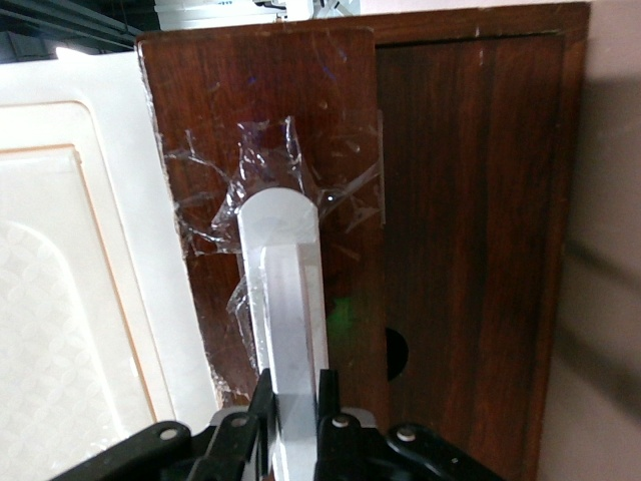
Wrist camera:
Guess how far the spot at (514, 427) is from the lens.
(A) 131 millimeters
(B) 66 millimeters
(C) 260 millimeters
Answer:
C
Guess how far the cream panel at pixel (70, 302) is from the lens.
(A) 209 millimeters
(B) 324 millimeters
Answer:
A
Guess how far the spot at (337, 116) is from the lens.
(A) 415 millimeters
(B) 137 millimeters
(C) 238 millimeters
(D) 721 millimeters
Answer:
B
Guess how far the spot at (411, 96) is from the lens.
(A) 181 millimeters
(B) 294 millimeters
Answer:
A
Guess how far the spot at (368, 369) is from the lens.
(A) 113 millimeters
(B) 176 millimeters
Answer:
B
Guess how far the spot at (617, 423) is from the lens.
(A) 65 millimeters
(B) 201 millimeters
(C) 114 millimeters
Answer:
B
